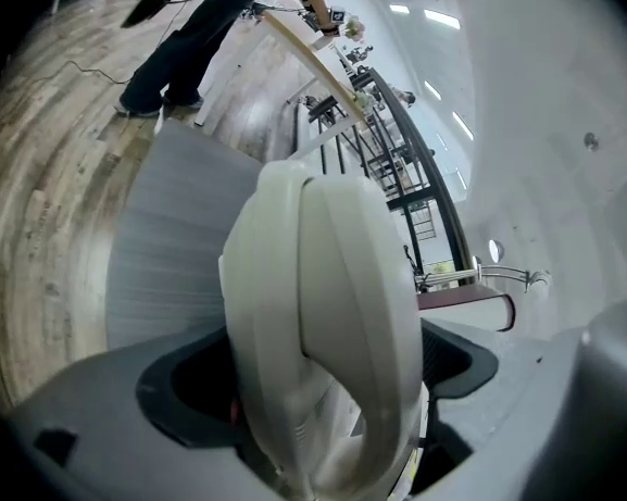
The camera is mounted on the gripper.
Query: Does the point at <285, 132> fall at a range of less than 0.7 m from the camera? Yes or no?
Result: no
Query: What's the z-distance of the point at <361, 98> from the camera? I need it in m. No need to be exact.
Result: 0.7 m
Query: Distance of the point at <273, 146> relative to the point at <426, 135>? I need it in m. No need to be exact.
Result: 5.0 m
Query: Which would the camera see as farther away: the point at <277, 103> or the point at <453, 191>?
Result: the point at <453, 191>
Query: how far apart the point at <277, 103> and the point at <285, 132>
I need it in m. No need to be exact.
Result: 0.4 m
Query: Tell me the distance between the camera and the point at <273, 146>. I need it in m. No need to be exact.
Result: 1.2 m
Query: Could you estimate how far the point at <426, 135> is from the camera? I need it in m. No need to be exact.
Result: 3.6 m
